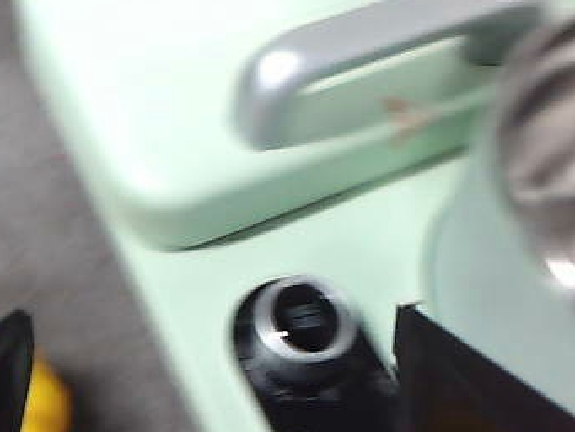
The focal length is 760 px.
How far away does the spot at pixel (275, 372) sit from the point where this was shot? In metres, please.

about 0.270 metres

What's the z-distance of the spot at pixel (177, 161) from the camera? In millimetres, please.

about 284 millimetres

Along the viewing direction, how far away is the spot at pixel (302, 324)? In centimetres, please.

about 26.7 centimetres

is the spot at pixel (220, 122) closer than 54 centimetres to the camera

yes

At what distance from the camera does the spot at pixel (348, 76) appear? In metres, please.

about 0.312 metres

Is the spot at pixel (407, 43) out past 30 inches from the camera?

no

